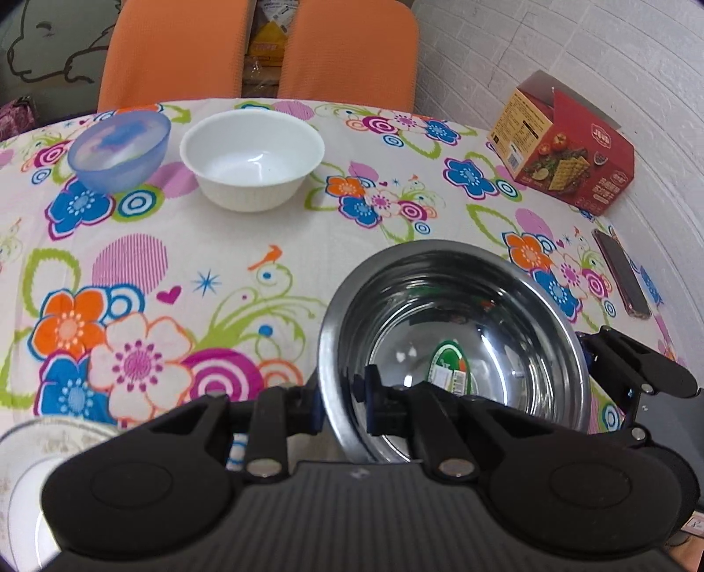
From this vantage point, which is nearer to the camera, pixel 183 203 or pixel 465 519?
pixel 465 519

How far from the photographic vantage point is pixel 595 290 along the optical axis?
34.9cm

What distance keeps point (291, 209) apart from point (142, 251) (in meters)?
0.13

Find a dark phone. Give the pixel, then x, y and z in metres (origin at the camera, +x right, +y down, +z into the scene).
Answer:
(620, 273), at (0.392, -0.030, 0.386)

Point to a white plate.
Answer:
(26, 479)

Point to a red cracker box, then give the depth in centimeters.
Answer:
(567, 149), 37.5 centimeters

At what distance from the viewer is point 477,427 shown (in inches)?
3.12

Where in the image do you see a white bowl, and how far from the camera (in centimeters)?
(253, 158), 28.3 centimeters

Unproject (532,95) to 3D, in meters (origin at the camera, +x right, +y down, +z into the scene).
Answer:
(0.273, -0.320, 0.408)

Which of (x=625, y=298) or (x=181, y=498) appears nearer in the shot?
(x=181, y=498)

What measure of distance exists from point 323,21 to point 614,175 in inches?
29.14

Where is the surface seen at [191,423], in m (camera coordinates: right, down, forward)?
(-0.051, 0.039, 0.083)

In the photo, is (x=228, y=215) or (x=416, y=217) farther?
(x=416, y=217)

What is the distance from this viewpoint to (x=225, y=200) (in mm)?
224

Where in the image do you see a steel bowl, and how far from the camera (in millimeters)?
(462, 317), 193 millimeters

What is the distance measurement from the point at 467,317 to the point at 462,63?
37.29 inches

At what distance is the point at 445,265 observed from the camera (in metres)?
0.18

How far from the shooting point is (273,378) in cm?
18.9

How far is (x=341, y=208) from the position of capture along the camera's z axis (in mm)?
286

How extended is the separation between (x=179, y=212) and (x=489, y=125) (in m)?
0.81

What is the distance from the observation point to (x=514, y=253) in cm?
33.0

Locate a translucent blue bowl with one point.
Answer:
(119, 147)

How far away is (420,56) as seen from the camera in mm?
956
